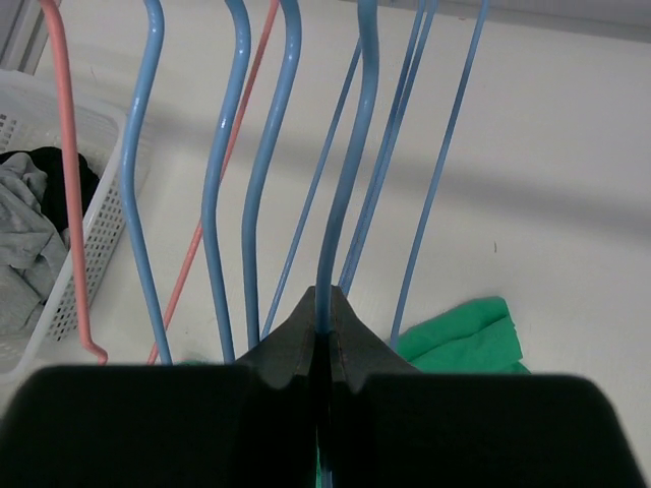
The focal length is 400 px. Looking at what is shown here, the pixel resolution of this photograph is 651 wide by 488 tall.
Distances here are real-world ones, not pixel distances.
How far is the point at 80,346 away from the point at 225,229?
260mm

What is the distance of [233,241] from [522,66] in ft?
1.43

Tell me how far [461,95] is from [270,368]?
51.7cm

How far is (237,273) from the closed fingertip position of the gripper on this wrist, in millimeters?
391

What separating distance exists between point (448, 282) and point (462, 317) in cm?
4.6

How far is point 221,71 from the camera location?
0.57 m

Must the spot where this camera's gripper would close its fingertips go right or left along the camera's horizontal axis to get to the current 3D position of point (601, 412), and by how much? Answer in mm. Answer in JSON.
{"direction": "right", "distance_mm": 23}

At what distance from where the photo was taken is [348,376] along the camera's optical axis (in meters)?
0.07

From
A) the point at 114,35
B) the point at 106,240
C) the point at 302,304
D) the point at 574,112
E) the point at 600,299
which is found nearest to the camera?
the point at 302,304

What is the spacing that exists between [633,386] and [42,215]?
0.70 metres

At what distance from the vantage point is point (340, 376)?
71mm

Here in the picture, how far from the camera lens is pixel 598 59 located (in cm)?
48.4

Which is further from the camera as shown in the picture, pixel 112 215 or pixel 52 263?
pixel 112 215

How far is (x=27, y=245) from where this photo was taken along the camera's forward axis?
0.45 m

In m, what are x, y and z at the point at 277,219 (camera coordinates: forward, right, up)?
(0.524, -0.065, 0.040)

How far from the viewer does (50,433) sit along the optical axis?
30 mm

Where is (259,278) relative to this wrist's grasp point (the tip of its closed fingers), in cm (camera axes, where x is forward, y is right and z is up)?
(36.7, -8.5, -2.0)

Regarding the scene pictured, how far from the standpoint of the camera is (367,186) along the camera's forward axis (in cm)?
51.2

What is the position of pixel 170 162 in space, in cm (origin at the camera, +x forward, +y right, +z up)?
(56.6, -22.4, 12.5)

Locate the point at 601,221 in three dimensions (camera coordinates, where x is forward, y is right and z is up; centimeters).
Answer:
(45.4, 31.8, 3.3)

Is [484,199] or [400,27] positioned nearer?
[484,199]

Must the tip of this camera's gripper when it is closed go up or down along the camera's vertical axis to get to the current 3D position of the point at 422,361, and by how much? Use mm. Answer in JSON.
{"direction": "down", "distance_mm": 106}

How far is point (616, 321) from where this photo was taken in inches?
17.13

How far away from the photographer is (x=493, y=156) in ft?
1.60

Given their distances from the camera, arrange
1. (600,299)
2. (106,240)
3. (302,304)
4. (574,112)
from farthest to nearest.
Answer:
(106,240), (574,112), (600,299), (302,304)

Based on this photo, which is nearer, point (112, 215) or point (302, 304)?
point (302, 304)

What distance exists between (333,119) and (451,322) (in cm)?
30.0
